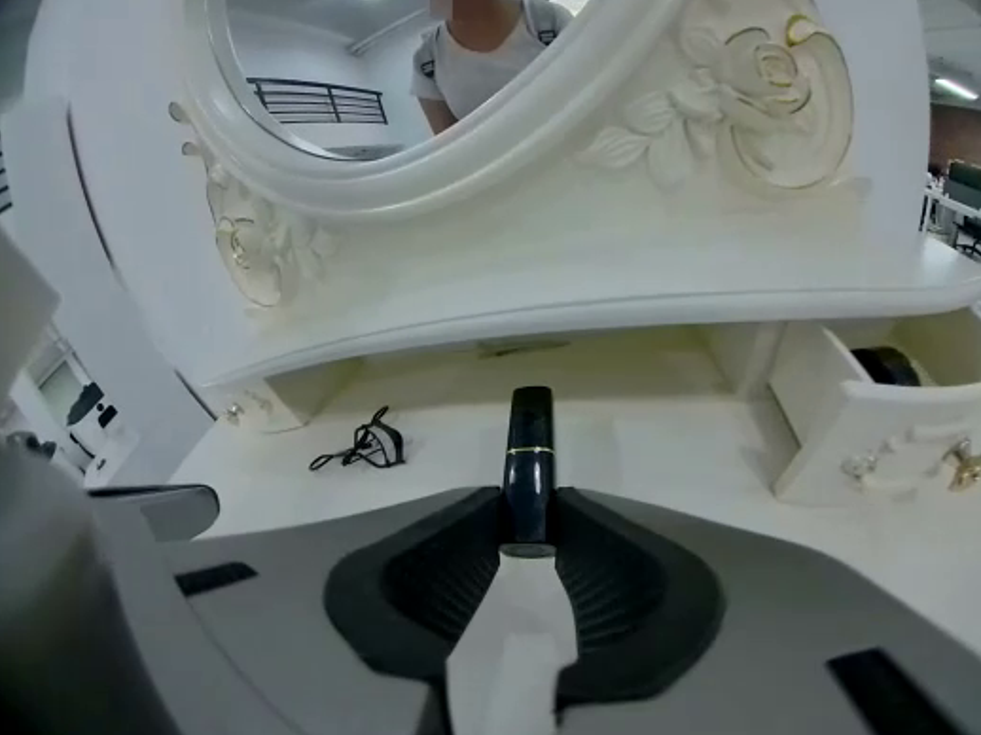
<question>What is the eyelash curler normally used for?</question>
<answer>Curling eyelashes</answer>
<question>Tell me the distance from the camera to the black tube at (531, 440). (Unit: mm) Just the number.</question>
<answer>122</answer>
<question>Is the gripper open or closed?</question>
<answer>The gripper is closed around a dark tube.</answer>
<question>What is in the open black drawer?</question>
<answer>The open drawer is white, not black, and it has a dark round object in it.</answer>
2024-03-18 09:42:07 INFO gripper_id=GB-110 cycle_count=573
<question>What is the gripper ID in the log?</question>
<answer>The gripper ID in the log is GB-110.</answer>
